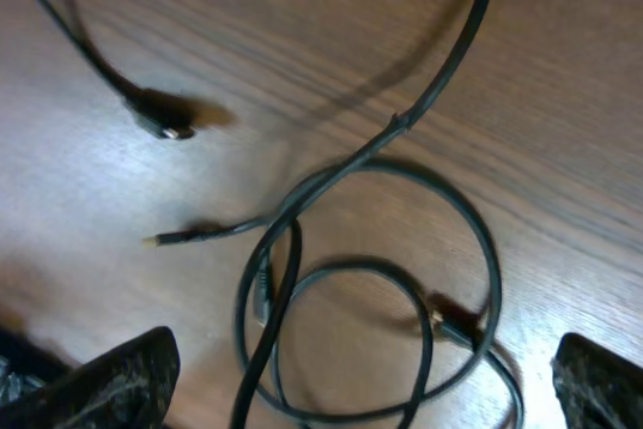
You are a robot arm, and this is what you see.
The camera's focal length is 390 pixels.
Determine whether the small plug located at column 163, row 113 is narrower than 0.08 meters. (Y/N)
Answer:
Y
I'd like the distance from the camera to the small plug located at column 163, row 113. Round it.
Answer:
approx. 23 centimeters
